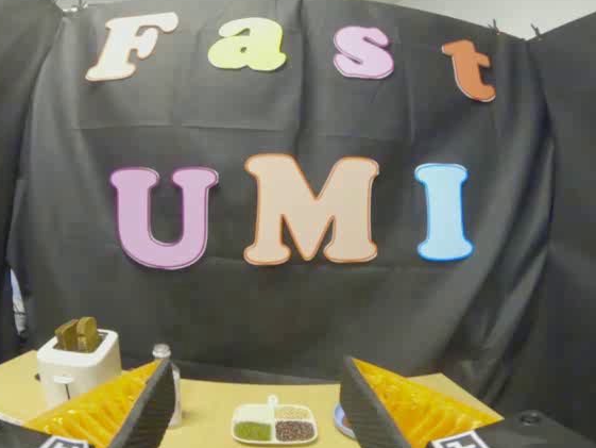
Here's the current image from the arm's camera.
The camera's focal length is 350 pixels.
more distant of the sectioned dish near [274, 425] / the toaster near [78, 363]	sectioned dish
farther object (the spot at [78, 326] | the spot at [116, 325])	spot at [116, 325]
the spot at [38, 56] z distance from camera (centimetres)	83.8
